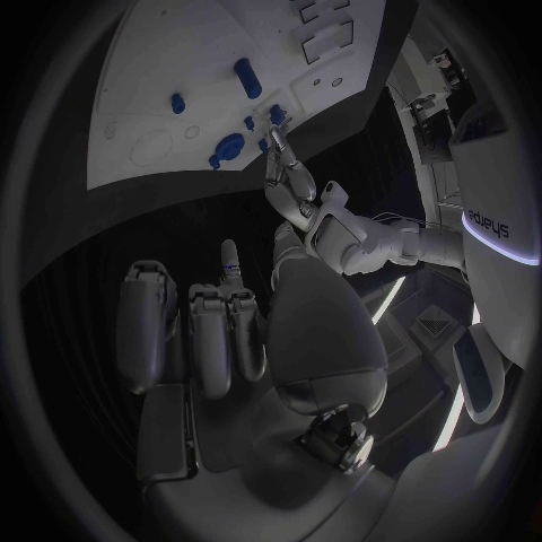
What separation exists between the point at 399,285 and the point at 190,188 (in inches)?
90.20

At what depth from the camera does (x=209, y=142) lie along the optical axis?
0.733ft

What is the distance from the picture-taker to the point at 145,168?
171 mm

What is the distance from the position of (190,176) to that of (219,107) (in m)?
0.171

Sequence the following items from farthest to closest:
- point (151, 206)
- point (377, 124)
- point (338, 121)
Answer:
point (377, 124) → point (338, 121) → point (151, 206)

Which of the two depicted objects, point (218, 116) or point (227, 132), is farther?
point (227, 132)

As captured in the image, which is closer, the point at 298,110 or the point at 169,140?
the point at 169,140

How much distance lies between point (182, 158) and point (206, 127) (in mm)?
69

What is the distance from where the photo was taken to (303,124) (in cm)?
32.1

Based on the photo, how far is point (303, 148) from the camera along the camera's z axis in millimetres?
505

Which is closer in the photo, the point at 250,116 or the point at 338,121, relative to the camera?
the point at 250,116

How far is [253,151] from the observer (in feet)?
1.154

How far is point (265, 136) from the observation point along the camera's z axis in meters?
0.298

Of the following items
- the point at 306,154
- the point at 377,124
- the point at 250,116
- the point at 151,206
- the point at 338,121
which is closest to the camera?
the point at 250,116

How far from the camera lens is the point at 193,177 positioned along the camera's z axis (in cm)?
30.5

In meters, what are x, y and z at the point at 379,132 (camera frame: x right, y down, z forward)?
(1.000, -0.984, 0.910)

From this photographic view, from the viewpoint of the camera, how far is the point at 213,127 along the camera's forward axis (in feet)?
0.630

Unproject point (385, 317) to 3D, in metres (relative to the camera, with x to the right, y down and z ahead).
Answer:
(2.135, 0.688, 2.201)

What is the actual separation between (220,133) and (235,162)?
141mm

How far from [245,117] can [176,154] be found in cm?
12.8

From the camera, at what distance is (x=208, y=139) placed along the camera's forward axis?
21.3cm

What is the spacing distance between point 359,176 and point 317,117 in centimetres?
100.4

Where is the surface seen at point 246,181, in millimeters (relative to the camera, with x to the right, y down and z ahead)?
(-82, -283, 556)
